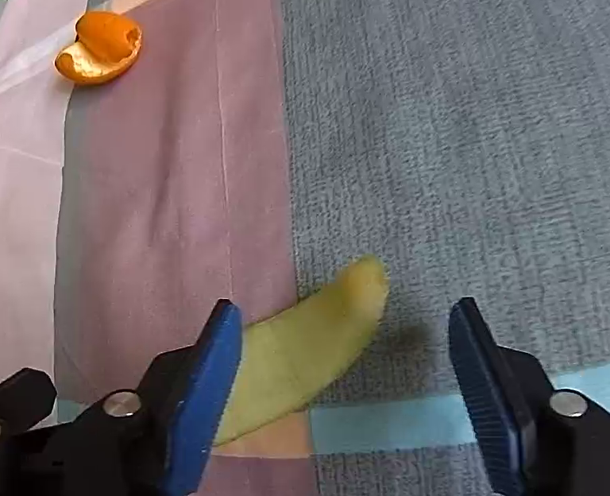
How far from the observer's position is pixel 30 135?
9.36 inches

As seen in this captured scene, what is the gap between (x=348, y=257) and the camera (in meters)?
0.149

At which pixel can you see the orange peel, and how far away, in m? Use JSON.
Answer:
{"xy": [99, 49], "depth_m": 0.207}

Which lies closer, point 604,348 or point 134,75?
point 604,348

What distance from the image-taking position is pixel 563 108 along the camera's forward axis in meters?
0.129

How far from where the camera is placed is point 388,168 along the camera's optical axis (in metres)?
0.149

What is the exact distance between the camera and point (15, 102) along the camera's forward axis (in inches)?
10.05

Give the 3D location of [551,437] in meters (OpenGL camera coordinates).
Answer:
(0.040, -0.033, -0.071)

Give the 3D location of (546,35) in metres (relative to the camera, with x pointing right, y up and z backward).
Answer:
(0.078, 0.068, -0.135)

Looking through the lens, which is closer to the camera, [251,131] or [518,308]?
[518,308]

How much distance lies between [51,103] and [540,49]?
0.782ft

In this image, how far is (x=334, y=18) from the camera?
17.1 cm

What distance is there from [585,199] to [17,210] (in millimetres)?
254

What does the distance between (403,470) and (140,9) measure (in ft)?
0.774

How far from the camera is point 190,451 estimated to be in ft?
0.262

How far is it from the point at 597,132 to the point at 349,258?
3.34 inches

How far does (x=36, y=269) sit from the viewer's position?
211 millimetres
